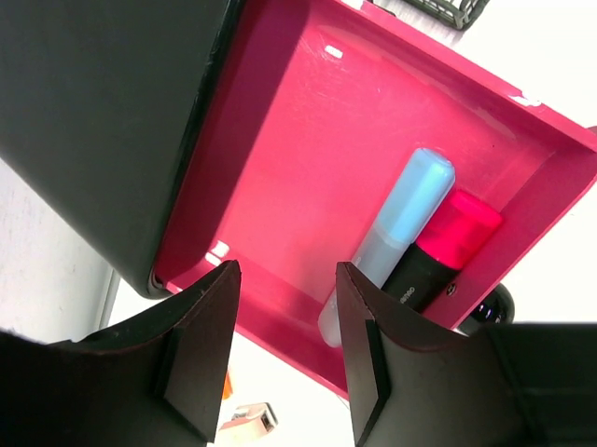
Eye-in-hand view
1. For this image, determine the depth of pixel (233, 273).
I'd estimate 14 cm.
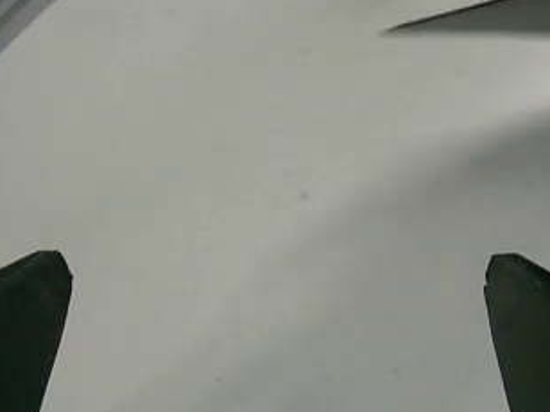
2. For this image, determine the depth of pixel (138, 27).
I'd estimate 52 cm.
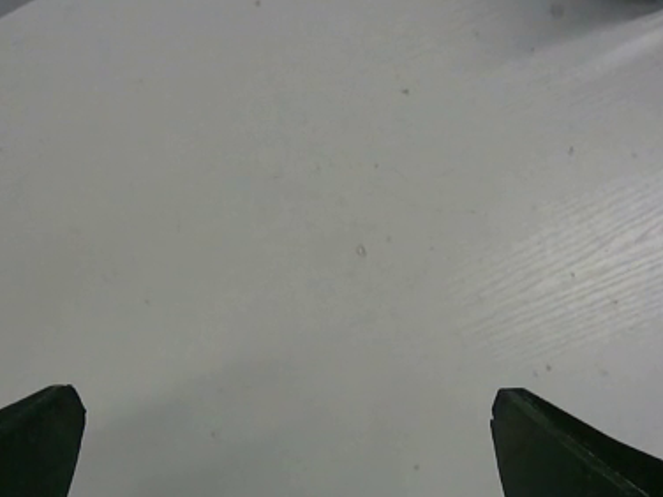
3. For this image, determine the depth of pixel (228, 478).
I'd estimate 40 cm.
